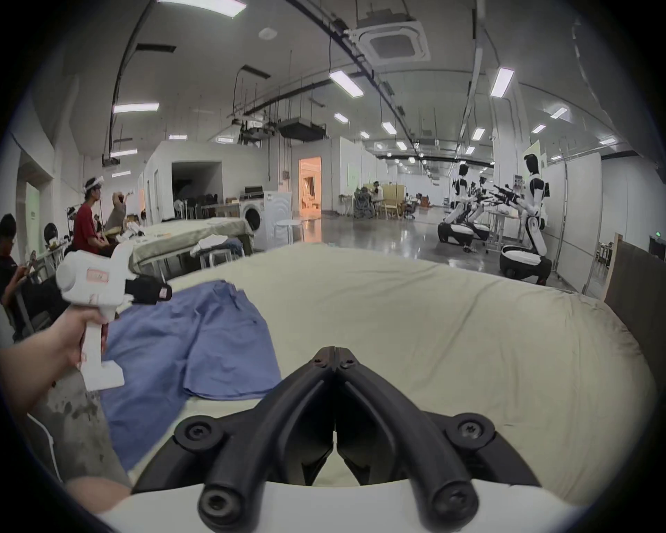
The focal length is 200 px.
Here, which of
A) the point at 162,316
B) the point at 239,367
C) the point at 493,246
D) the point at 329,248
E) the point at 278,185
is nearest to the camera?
the point at 239,367

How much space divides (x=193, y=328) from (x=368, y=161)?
29.011 ft

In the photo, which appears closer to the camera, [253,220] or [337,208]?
[253,220]

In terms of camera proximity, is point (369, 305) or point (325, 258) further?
point (325, 258)

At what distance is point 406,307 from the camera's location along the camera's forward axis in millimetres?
506

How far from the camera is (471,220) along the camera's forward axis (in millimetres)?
3981

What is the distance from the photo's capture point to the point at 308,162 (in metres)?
7.33

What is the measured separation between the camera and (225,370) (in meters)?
0.27

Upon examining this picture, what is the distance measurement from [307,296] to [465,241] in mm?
3615

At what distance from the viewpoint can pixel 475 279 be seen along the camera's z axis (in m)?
0.68

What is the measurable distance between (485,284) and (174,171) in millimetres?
8100

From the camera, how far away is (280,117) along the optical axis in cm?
627.1

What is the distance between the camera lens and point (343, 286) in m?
0.64

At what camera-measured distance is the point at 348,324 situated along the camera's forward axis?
1.448 ft

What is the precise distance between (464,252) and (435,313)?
10.168 ft

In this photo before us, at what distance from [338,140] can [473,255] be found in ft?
20.16

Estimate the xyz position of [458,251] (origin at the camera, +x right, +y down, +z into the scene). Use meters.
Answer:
(2.121, -0.253, 2.919)

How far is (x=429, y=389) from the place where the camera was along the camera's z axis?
25.5 cm

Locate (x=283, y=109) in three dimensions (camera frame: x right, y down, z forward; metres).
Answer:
(-1.967, -6.223, 6.087)

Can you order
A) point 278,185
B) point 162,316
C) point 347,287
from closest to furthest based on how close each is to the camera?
1. point 162,316
2. point 347,287
3. point 278,185

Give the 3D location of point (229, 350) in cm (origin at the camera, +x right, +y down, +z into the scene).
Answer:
(-19.2, 15.6, 31.5)

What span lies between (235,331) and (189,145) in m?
7.32

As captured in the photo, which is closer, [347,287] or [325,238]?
[347,287]
